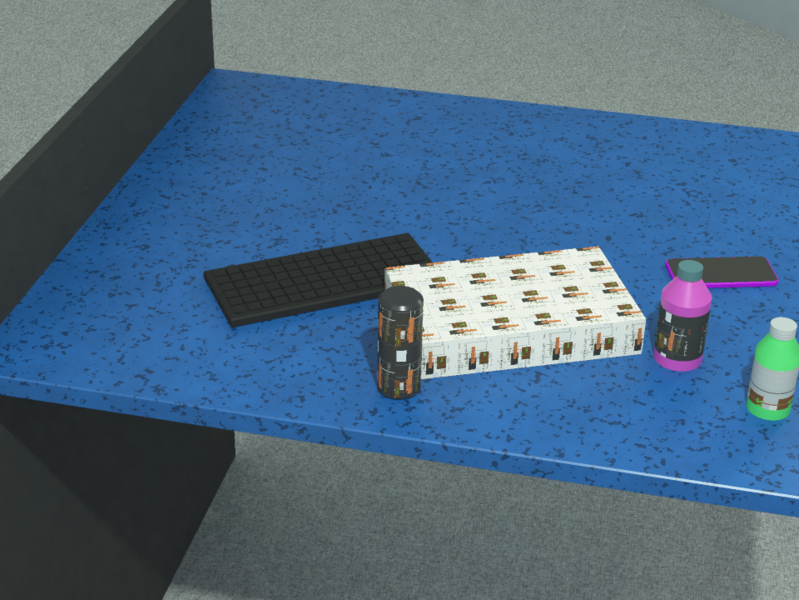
Quick one: depth of the surface at <672, 351> in cm? Answer: roughly 182 centimetres
So how far away from us is the bottle at <774, 372> in this picture in cm? Answer: roughly 171 centimetres
Quick one: the box at <521, 311> or the surface at <258, 535>, which is farther out from the camera? Answer: the surface at <258, 535>
